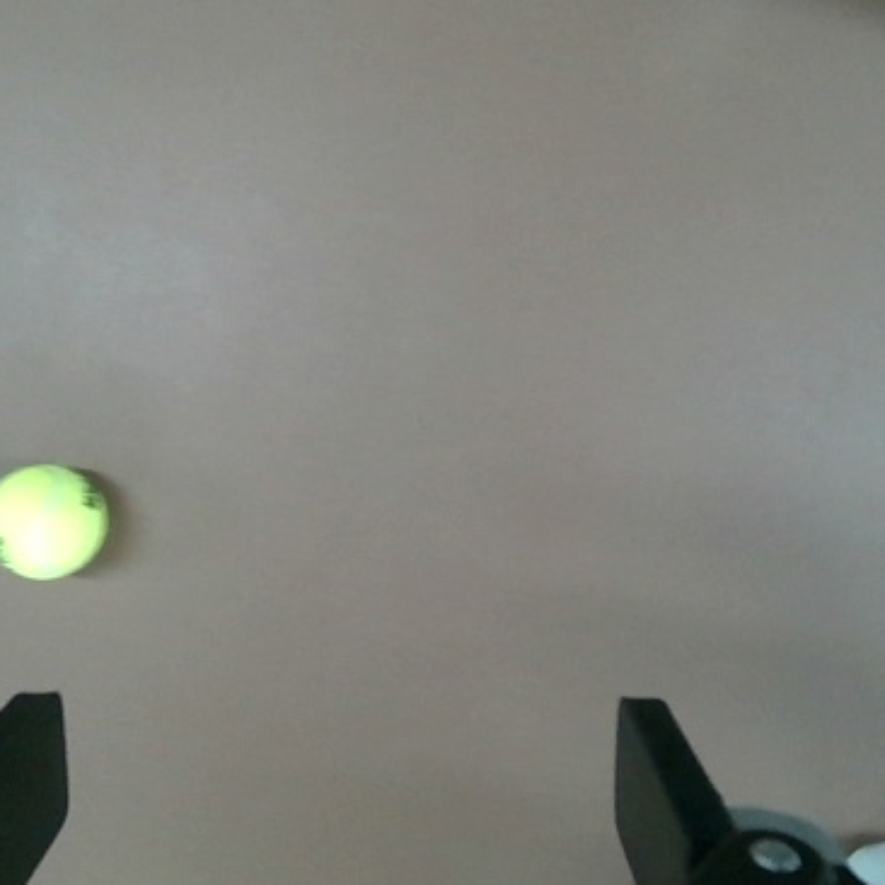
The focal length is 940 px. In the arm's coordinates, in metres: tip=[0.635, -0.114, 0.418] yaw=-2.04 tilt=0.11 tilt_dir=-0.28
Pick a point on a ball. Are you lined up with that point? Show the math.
Ball: at (44, 513)
Where the gripper would land: (399, 507)
Gap right in the image: about -0.206 m
Gap up in the image: about 0.006 m
Image right, in the arm's axes = (cos(yaw), sin(yaw)) = (cos(-2.04), sin(-2.04)) = (-0.452, -0.892)
Image up, in the arm's axes = (-sin(yaw), cos(yaw)) = (0.892, -0.452)
Move = gap right * image right + gap up * image up = -0.206 * (-0.452, -0.892) + 0.006 * (0.892, -0.452) = (0.098, 0.181) m
Target = tip + move = (0.635, -0.114) + (0.098, 0.181) = (0.733, 0.067) m
Length of the move = sqrt(0.098^2 + 0.181^2) = 0.206 m
Lined up (within 0.02 m)? 0.206 >= 0.02, so no
